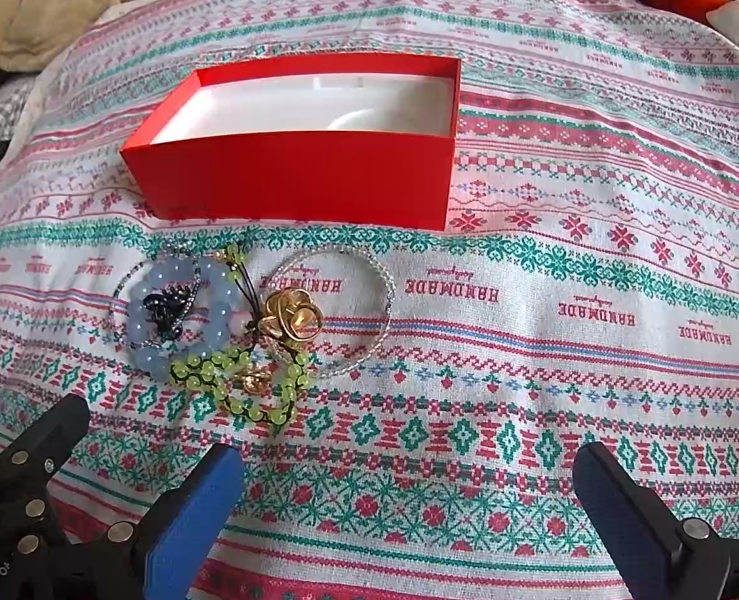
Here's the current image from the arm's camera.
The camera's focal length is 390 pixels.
dist the surface at (672, 484) to the surface at (575, 125)	24.0 cm
estimated depth of the surface at (672, 484)	11.4 cm
further back: the surface at (575, 125) or the surface at (641, 358)	the surface at (575, 125)
straight-line distance the surface at (586, 525) to the surface at (641, 358)	8.5 cm
the surface at (469, 109) depth	25.2 cm
